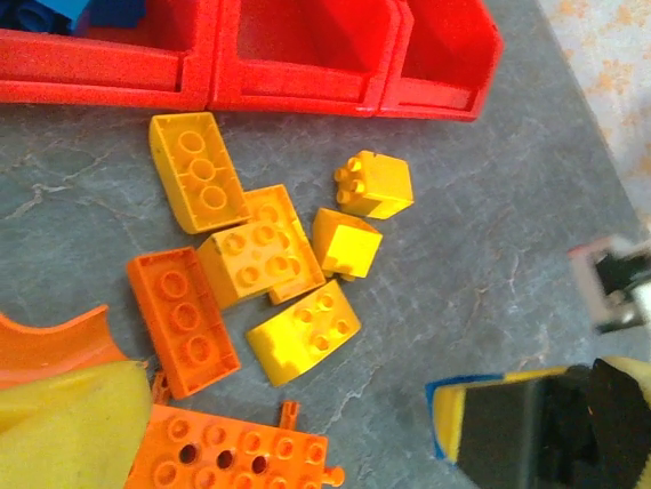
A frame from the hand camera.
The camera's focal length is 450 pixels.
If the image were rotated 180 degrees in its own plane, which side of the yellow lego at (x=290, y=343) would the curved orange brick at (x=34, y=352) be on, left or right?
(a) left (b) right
(b)
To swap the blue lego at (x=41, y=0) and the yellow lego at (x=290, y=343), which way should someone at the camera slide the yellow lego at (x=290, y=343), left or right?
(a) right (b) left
(b)
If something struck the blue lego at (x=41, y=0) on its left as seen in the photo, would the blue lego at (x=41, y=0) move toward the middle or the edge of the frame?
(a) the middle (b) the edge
(a)
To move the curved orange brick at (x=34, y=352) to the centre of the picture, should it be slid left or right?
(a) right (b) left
(a)
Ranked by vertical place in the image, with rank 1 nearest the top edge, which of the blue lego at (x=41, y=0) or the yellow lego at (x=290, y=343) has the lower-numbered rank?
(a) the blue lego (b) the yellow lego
(a)
